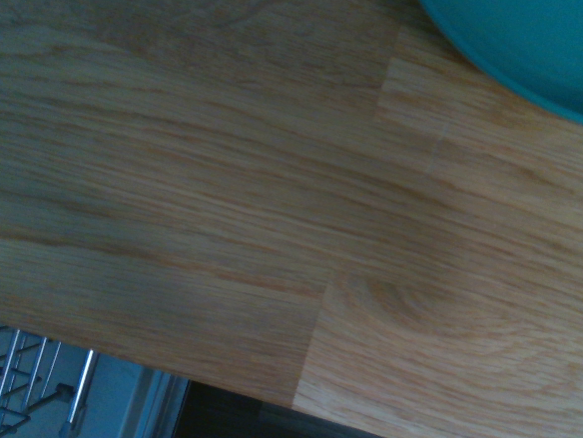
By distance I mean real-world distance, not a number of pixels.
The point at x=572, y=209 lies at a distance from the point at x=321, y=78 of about 4in.
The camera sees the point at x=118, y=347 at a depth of 8in.
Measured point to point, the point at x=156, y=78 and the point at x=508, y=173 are 5in apart.
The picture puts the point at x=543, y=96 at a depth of 7in.
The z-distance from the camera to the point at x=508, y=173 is 8in.
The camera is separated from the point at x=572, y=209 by 8in.
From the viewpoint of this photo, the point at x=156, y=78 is 8in away.
